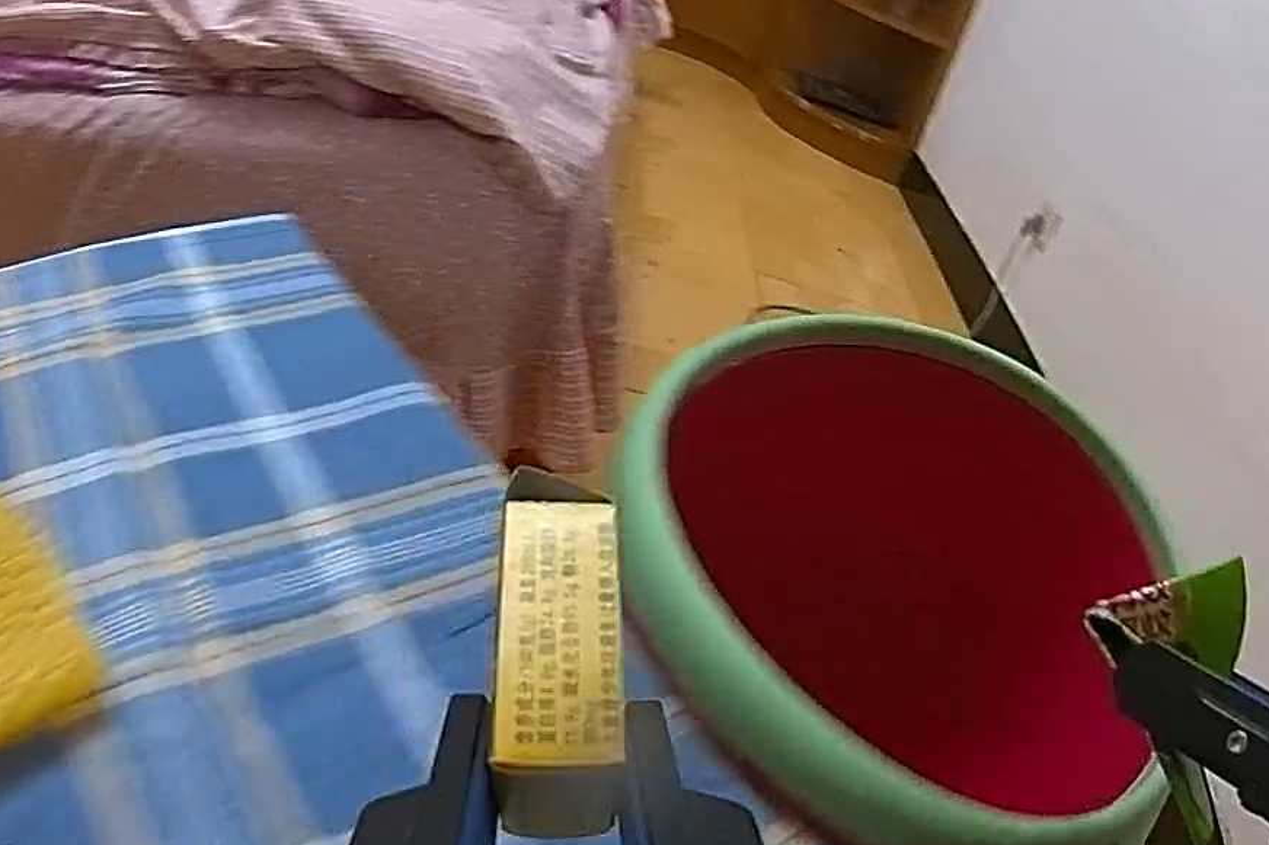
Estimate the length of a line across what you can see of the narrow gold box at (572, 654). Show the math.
Physical size ≈ 1.6 cm
Edges: (494, 653), (625, 656)
Size in pixels = sqrt((625 - 494)^2 + (656 - 653)^2) = 131 px
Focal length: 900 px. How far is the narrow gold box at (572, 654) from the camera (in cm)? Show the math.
Depth = focal length * physical size / size in pixels = 900 * 1.6 / 131 = 11.0 cm
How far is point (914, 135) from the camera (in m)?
2.192
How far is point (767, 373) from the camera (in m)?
0.362
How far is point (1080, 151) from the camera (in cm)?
139.1
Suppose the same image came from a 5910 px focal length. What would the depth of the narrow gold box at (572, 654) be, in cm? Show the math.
Depth = focal length * physical size / size in pixels = 5910 * 1.6 / 131 = 72.2 cm
